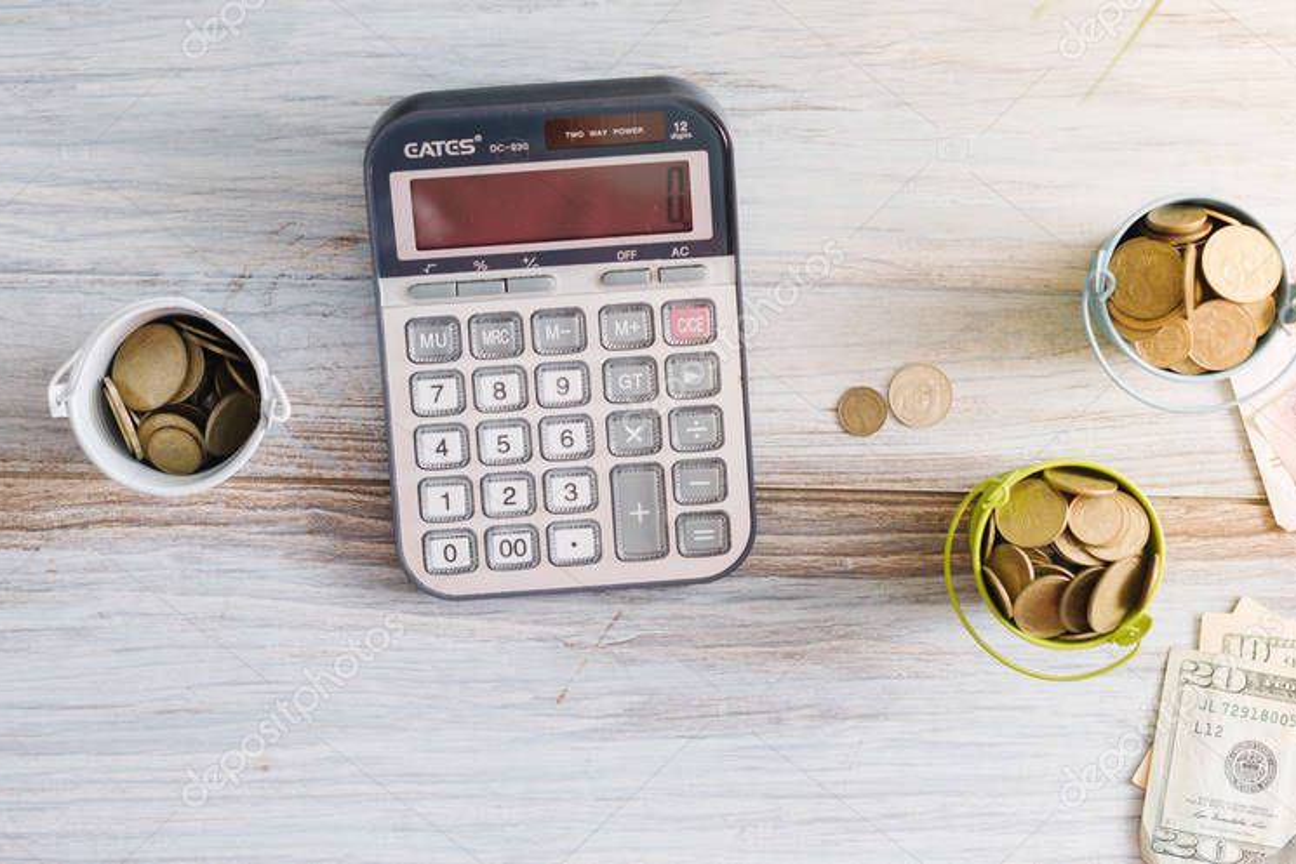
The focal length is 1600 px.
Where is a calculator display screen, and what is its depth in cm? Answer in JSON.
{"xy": [552, 204], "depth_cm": 56.9}
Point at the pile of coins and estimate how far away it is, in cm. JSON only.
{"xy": [1194, 289], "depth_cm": 56.2}
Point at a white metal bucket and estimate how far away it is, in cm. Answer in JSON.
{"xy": [94, 411], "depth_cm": 56.4}
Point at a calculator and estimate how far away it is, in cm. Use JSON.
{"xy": [561, 338], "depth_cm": 57.4}
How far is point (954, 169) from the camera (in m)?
0.599
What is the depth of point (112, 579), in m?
0.612
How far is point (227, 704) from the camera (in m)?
0.615
